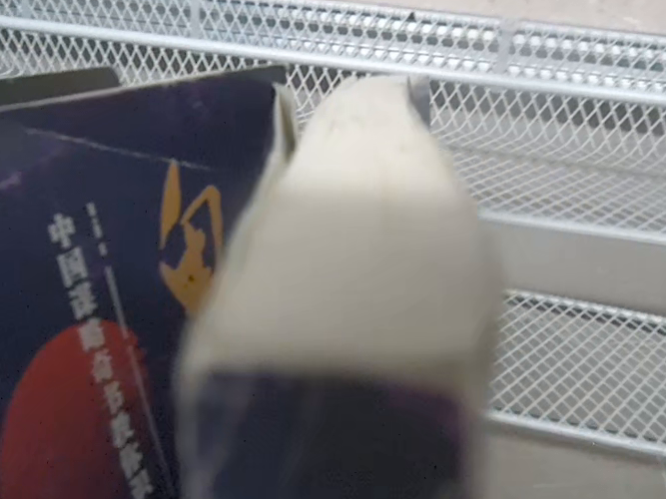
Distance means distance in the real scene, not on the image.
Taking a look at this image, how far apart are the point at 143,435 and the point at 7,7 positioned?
0.31m

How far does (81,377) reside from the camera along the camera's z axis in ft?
0.36

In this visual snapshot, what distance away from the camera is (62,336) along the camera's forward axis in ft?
0.35

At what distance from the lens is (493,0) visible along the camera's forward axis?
0.34 meters

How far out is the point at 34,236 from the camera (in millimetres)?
103

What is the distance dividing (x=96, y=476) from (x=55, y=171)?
4.7 centimetres

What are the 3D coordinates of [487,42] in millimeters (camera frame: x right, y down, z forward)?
(73, -91, 314)

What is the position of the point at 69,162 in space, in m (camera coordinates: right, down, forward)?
(-0.043, -0.013, 0.111)

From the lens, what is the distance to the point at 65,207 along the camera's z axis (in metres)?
0.11

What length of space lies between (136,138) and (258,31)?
0.753ft

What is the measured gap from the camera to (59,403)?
0.11 meters

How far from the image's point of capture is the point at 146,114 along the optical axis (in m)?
0.13

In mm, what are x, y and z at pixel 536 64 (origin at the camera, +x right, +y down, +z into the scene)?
(95, -81, 311)

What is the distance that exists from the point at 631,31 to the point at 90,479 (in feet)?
1.02

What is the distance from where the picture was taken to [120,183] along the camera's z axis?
0.12m

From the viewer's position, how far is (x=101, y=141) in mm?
118
